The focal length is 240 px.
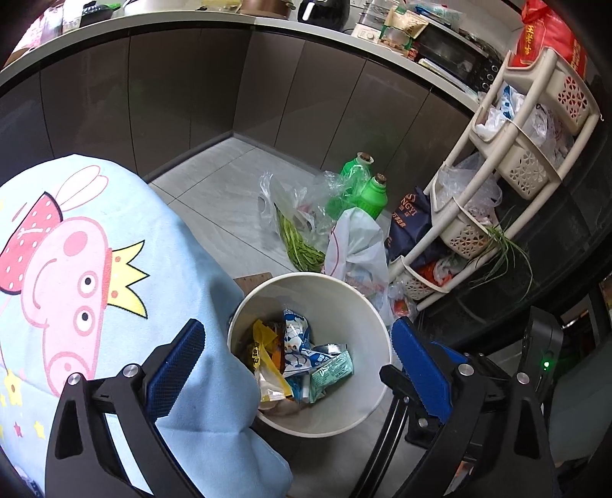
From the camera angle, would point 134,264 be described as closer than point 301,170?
Yes

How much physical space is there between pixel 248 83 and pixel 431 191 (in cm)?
106.5

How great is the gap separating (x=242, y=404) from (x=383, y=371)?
117 mm

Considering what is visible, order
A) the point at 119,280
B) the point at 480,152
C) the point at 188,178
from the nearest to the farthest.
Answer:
the point at 119,280, the point at 480,152, the point at 188,178

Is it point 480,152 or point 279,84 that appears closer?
point 480,152

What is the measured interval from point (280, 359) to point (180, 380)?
0.280 m

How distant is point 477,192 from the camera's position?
565mm

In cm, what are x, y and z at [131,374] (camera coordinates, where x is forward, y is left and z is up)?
(6.0, 6.0, -4.1)

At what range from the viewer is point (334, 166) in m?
1.160

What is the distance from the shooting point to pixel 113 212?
0.513ft

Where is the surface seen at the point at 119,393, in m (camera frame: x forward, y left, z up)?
(0.049, 0.058, -0.044)

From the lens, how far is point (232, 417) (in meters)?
0.109

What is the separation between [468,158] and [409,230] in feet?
1.217

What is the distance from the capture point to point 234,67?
0.886 meters

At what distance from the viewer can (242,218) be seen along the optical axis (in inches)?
37.35

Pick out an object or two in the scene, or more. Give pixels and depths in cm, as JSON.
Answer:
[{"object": "cabinets", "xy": [191, 96], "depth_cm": 80.1}, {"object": "floor", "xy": [230, 184], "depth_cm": 104.4}, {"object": "pale blue cloth", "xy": [126, 268], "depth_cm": 13.5}, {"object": "bin", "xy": [367, 307], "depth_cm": 29.1}]

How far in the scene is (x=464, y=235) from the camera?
0.556m

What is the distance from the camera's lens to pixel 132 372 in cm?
6.1
